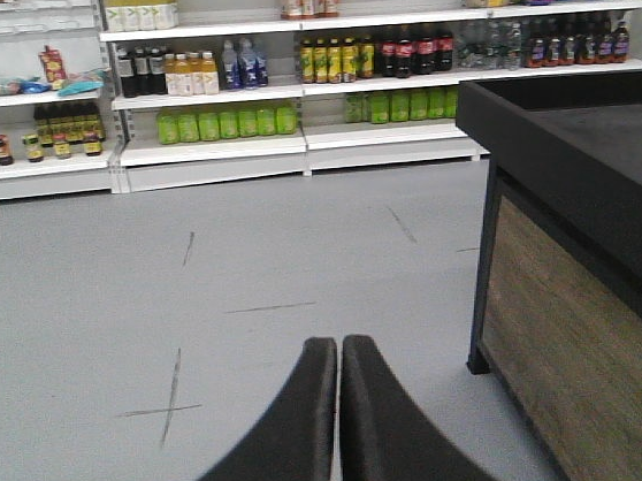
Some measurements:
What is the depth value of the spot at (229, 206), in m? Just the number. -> 2.60
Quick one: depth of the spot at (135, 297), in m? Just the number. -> 1.94
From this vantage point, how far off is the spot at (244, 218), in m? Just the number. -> 2.49
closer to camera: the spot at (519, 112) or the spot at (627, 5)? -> spot at (519, 112)
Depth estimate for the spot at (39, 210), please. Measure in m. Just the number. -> 2.69
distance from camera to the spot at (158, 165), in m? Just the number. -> 2.81
